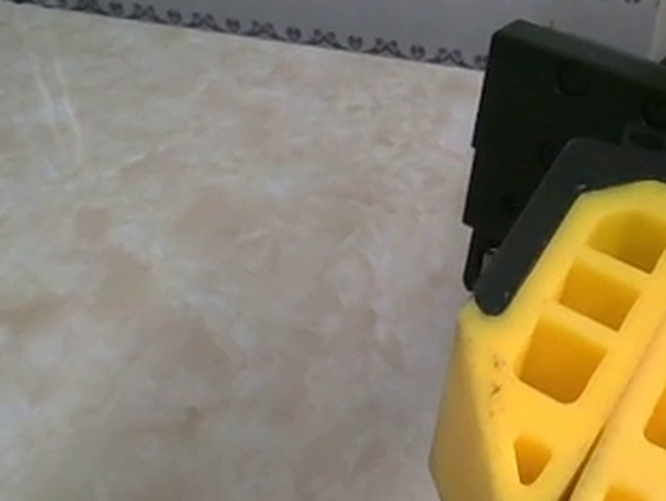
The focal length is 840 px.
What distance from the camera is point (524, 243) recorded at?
0.388ft

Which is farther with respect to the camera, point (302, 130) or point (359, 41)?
point (359, 41)

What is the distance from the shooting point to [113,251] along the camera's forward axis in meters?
0.544

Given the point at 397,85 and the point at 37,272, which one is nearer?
the point at 37,272

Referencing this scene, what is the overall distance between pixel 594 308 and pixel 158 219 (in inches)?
18.72

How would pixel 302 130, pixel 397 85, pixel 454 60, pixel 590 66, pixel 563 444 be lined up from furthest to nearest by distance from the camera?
pixel 454 60 > pixel 397 85 > pixel 302 130 > pixel 590 66 > pixel 563 444

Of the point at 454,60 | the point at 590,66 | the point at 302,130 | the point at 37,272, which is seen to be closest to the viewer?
the point at 590,66

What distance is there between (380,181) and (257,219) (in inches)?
3.58

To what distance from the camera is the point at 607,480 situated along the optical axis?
0.095 metres

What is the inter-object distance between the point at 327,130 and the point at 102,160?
160 millimetres

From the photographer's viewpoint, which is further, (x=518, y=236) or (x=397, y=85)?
(x=397, y=85)

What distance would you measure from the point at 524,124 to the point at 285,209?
0.420 meters

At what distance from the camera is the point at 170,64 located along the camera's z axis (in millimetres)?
712

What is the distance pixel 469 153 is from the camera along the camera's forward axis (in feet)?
1.997

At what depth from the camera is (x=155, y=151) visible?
0.622 metres

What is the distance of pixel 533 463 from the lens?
10.2 cm

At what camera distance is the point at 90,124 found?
651 millimetres

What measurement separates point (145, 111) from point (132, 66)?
6.7cm

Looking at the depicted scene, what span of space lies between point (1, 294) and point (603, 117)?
0.449m

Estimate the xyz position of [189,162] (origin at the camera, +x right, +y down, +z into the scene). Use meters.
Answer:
(-0.099, -0.060, 0.612)

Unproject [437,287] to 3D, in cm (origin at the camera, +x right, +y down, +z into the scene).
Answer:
(6.4, 2.3, 50.7)

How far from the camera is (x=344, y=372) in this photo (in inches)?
18.12

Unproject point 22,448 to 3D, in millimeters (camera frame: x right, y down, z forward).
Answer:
(-158, 102, 433)
